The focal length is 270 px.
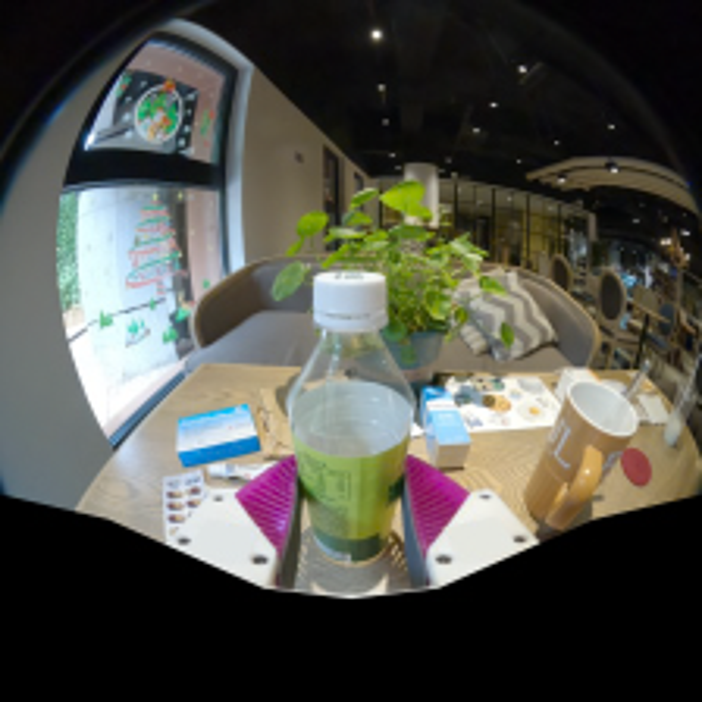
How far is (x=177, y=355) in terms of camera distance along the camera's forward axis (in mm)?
1153

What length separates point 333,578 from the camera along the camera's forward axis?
0.16m

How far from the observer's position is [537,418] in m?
0.34

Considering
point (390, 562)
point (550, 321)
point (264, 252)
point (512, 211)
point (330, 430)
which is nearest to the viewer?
point (330, 430)

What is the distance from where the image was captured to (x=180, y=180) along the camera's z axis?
93.1 centimetres

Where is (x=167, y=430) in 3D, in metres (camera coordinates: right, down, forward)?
(-0.267, 0.118, 0.315)

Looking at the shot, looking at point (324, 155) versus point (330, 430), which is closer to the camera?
point (330, 430)

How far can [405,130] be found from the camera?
3437 millimetres

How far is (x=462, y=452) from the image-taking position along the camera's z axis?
0.26 m

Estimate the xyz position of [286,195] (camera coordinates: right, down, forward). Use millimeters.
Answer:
(-566, -1317, 2036)

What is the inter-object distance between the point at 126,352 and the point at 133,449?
834mm

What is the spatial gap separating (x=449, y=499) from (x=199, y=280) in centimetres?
155.5

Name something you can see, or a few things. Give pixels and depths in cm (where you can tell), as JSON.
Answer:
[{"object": "table", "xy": [142, 477], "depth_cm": 22.6}, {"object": "cup", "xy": [581, 449]}]

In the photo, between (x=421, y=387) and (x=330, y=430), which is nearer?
(x=330, y=430)

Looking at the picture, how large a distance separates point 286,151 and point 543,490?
2.60m

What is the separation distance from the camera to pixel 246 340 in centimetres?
109.8

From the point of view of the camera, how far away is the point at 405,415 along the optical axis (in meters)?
0.11

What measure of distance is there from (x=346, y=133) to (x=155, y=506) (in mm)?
4647
